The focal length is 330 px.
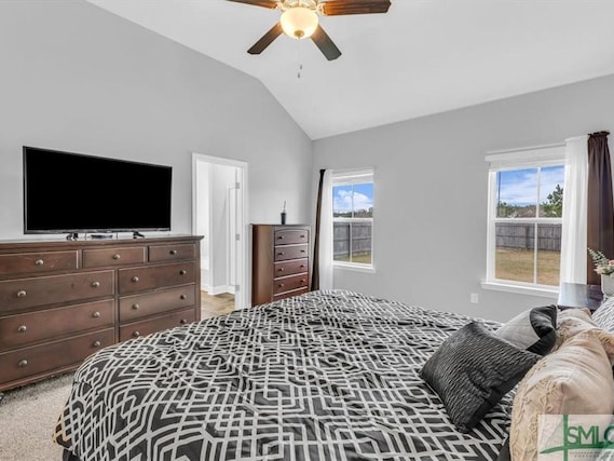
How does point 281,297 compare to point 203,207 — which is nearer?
point 281,297

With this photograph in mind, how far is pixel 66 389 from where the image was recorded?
251 centimetres

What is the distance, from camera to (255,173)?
15.2ft

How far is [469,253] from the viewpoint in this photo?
12.7 feet

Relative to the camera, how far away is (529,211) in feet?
11.9

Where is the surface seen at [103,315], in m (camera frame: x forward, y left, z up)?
(2.72, 1.68, -0.70)

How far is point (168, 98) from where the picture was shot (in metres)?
3.62

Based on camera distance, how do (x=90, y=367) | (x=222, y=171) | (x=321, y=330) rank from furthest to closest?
1. (x=222, y=171)
2. (x=321, y=330)
3. (x=90, y=367)

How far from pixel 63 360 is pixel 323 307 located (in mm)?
2046

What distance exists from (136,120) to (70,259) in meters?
1.59

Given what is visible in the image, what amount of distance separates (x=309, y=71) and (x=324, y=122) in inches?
36.5

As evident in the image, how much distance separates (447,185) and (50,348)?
419 cm

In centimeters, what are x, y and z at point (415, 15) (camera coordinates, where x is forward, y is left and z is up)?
(306, -100, 197)

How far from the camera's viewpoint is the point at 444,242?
160 inches

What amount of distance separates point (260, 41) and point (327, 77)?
1.86 m

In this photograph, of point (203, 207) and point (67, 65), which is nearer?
point (67, 65)

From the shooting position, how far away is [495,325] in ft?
6.10

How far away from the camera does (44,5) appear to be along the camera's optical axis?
276 cm

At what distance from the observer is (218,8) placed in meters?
3.06

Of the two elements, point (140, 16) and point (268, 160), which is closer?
point (140, 16)

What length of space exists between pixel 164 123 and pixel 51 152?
1.23 meters

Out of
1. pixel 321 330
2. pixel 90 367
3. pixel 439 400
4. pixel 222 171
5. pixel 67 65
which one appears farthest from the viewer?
pixel 222 171

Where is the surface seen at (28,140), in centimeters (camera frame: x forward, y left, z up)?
(271, 229, 74)
